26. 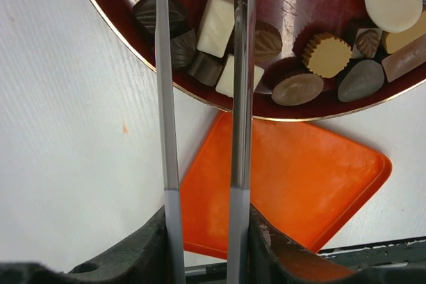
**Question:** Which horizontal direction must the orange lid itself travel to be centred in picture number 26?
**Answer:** Left

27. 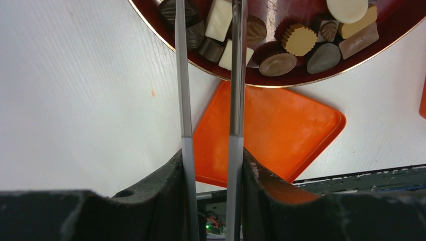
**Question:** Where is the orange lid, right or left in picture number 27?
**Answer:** Right

